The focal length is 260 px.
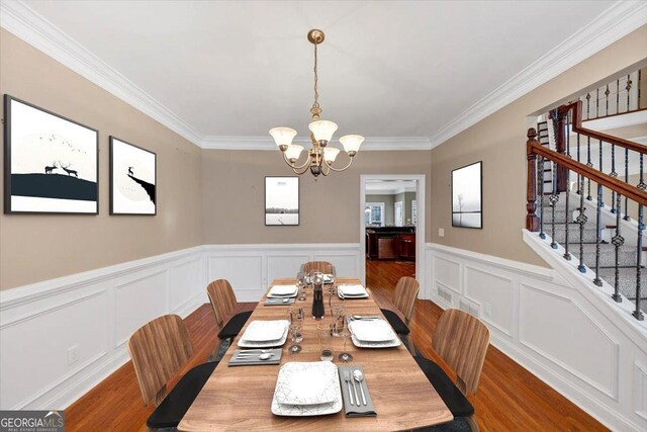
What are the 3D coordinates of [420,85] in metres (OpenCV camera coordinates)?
(0.97, -1.30, 2.64)

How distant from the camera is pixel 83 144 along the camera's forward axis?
6.95 ft

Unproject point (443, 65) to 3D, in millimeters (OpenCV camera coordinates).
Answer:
(1037, -1304, 2283)

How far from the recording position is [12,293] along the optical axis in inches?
63.9

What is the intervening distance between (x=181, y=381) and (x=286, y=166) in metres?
3.37

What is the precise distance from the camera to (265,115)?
3.36m

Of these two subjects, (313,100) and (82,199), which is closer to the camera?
(82,199)

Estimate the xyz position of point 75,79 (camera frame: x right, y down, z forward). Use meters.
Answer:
(-1.97, -1.08, 2.09)

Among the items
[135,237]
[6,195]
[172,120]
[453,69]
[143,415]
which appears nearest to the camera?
[6,195]

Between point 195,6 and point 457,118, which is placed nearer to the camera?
point 195,6

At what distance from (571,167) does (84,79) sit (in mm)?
3939

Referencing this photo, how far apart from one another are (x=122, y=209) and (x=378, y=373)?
2720 millimetres

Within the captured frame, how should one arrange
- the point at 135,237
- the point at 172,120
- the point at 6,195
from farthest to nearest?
1. the point at 172,120
2. the point at 135,237
3. the point at 6,195

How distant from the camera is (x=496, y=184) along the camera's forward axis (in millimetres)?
2902

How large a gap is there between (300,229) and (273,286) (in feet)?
6.55

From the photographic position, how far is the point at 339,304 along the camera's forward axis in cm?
198

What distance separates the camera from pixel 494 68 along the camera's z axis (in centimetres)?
234

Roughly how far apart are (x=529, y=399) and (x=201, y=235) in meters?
4.40

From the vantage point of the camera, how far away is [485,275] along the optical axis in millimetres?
3059

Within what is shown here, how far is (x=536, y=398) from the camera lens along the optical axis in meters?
2.08

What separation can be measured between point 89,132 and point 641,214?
4.09 meters

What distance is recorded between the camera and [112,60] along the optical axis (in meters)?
2.20
